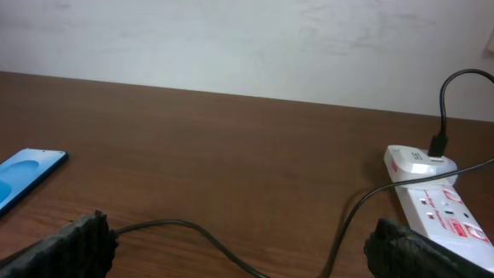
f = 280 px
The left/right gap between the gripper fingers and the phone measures 30 centimetres left.
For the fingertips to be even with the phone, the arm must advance 22 centimetres.
